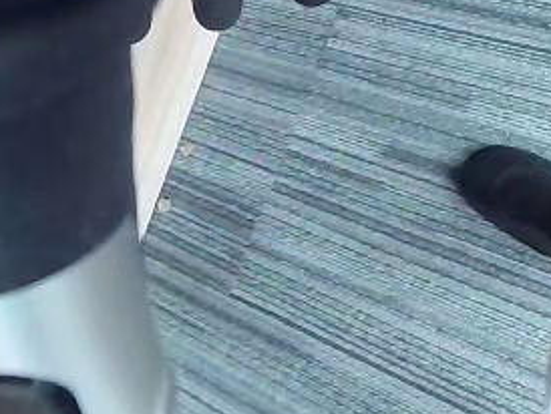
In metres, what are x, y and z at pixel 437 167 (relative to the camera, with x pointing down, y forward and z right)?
(-0.037, 0.615, 0.143)

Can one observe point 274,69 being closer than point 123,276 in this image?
No

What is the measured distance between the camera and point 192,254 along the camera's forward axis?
0.676m

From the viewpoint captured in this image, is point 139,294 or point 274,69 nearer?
point 139,294

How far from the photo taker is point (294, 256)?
64.6 cm

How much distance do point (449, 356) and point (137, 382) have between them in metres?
0.575

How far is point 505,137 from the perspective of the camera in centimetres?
60.2

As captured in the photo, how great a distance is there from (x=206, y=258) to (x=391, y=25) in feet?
0.991

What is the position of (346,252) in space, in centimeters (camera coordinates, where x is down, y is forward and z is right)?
(4.4, 63.3, 6.5)

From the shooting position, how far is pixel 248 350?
2.148 ft

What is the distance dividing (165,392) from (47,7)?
57 mm

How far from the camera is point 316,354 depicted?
0.638 m

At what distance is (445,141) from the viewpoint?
0.614m

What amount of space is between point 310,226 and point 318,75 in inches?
6.09

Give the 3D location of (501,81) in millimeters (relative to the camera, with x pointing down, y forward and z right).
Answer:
(-114, 605, 195)

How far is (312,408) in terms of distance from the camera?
25.05 inches

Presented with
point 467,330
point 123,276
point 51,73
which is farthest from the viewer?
point 467,330

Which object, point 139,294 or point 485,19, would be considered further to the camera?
point 485,19

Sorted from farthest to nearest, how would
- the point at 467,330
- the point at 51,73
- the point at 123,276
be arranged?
the point at 467,330
the point at 123,276
the point at 51,73

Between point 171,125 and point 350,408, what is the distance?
33.5cm

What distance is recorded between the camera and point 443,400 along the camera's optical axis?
0.609 meters

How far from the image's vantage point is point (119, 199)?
0.195 feet

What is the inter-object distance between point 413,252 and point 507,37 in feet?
0.692
